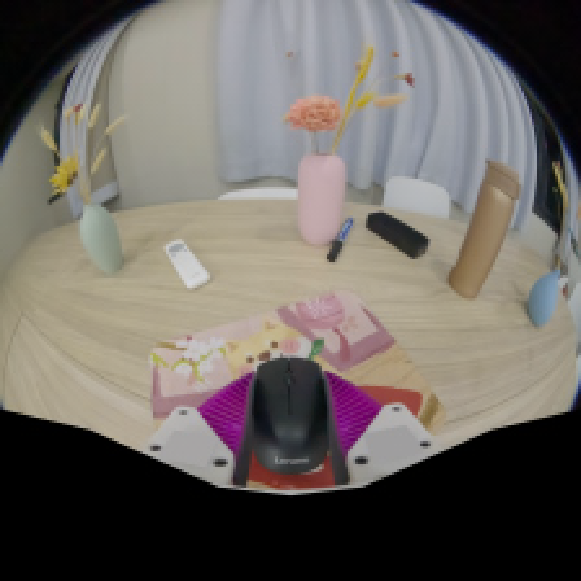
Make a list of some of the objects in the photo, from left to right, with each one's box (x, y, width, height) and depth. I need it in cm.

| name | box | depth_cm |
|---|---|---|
| pink floral mouse pad | [150, 290, 294, 141] | 23.9 |
| white remote control | [166, 239, 44, 51] | 32.1 |
| white chair | [218, 187, 80, 13] | 56.9 |
| pink flower | [280, 337, 21, 18] | 22.5 |
| pink flower | [285, 96, 55, 36] | 19.8 |
| pink vase | [298, 153, 47, 93] | 27.6 |
| blue marker pen | [327, 218, 26, 44] | 34.5 |
| black case | [366, 213, 62, 46] | 34.8 |
| white chair | [384, 176, 67, 42] | 77.3 |

